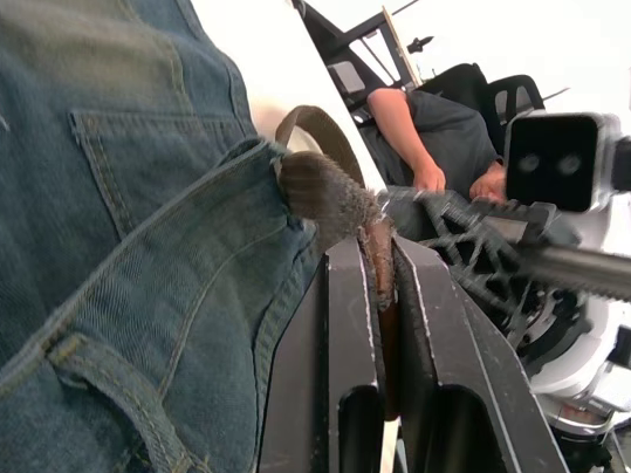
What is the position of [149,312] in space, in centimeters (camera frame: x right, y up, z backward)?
(-6.0, -2.7, -16.9)

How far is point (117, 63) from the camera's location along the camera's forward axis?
8.84 inches

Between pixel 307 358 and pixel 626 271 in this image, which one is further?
pixel 626 271

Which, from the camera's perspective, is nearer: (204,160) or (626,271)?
(626,271)

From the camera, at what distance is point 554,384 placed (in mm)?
174

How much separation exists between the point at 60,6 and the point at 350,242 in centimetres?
20.2

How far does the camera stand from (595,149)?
0.547 ft

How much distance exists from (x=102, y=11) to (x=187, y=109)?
0.205ft

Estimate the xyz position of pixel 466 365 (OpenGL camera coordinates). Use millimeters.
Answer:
(20, -17, -61)

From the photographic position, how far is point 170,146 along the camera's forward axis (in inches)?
9.14

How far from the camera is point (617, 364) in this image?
0.651 feet

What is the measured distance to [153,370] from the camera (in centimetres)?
16.1

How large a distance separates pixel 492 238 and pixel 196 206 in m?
0.123

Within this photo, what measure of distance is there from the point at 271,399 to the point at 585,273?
0.123 metres

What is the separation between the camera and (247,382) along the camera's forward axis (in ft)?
0.678

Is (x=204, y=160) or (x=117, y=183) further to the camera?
(x=204, y=160)

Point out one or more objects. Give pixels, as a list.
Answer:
- seated person [432, 155]
- braided belt [329, 194]

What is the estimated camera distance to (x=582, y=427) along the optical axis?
0.220 meters
